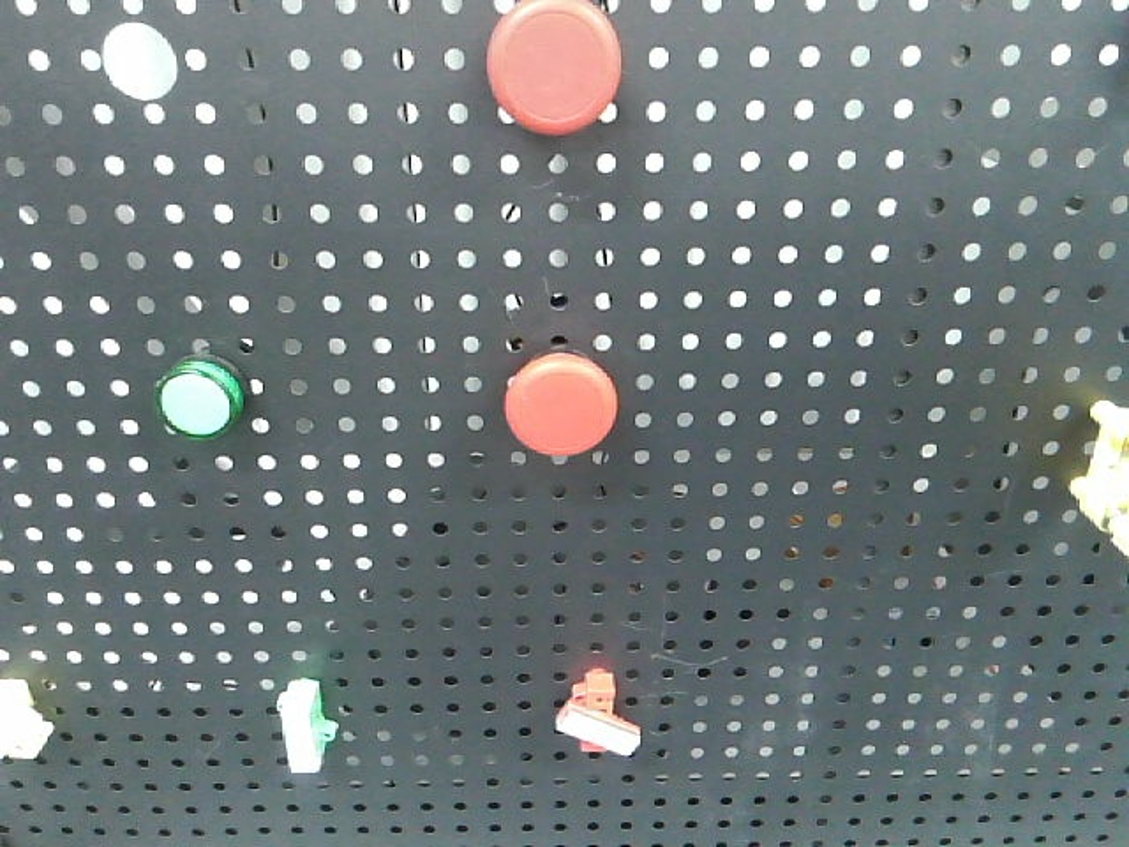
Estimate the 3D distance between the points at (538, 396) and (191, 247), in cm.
12.8
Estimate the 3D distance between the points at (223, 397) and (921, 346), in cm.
25.2
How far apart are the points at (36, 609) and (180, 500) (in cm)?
8.8
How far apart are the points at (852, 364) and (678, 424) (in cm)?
6.7
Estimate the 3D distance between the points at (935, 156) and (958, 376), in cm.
8.3
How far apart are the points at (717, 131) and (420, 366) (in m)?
0.130
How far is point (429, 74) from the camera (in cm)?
27.2
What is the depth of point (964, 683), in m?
0.389
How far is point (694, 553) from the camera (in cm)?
35.3
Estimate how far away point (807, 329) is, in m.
0.311
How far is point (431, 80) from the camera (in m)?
0.272
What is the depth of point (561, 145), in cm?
28.1
